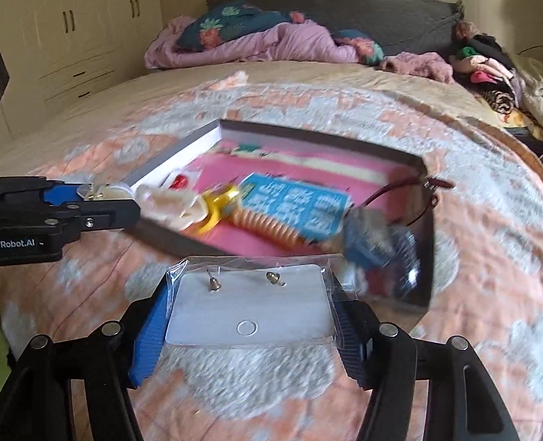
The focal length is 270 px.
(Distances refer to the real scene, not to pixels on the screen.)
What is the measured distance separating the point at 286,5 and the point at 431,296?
2234 mm

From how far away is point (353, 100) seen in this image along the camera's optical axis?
600 mm

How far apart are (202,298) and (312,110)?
1.656 ft

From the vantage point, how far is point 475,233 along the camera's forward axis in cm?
22.4

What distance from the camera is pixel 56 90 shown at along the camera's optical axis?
1.41 m

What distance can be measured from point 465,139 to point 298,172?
17.17 inches

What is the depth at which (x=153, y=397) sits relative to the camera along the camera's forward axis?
0.13 metres

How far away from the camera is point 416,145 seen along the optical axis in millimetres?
402

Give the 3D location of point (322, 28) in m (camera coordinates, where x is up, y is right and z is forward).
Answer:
(1.127, 0.328, 1.238)

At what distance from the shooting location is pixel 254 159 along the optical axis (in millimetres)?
349

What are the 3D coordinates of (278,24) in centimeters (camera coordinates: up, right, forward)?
(114.6, 6.5, 123.8)

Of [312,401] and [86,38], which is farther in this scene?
[86,38]

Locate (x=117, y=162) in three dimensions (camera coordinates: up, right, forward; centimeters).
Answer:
(9.8, -25.7, 38.3)

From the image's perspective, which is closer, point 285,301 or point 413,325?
point 285,301

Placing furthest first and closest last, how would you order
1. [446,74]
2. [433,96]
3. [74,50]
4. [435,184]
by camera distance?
1. [74,50]
2. [446,74]
3. [433,96]
4. [435,184]

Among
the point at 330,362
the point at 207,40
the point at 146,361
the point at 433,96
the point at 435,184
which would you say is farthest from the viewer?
the point at 207,40

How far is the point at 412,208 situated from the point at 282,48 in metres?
1.37

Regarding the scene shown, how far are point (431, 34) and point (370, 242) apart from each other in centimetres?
202.1

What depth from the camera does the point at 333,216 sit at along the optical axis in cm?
25.7

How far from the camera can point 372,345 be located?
0.07 m

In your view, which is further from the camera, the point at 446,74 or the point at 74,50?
the point at 74,50

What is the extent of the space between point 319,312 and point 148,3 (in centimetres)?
314.7

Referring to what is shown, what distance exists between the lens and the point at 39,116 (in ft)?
4.45
